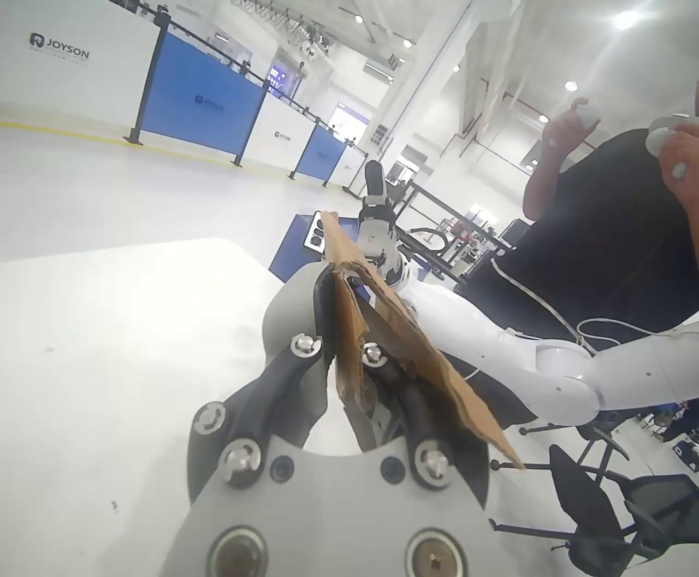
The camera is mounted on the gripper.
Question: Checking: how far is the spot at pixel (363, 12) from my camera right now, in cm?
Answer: ~465.2 cm

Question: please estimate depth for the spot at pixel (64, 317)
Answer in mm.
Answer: ~337 mm

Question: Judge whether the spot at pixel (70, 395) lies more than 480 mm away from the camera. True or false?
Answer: False

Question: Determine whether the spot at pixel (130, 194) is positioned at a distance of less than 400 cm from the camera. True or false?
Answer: True

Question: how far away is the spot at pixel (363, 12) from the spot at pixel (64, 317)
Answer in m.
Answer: ~6.885 m

